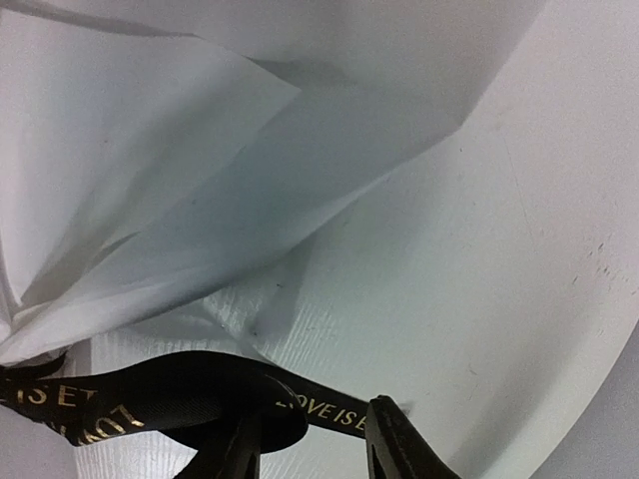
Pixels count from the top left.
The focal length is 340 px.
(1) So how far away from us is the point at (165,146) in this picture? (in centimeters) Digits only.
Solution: 11.5
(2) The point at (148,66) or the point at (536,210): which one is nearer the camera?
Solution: point at (148,66)
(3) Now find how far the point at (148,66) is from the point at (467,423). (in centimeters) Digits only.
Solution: 27.3
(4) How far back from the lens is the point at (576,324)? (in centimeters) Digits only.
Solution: 19.8
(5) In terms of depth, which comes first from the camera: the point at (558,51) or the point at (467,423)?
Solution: point at (558,51)
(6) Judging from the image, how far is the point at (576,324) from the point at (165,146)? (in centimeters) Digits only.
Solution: 28.1
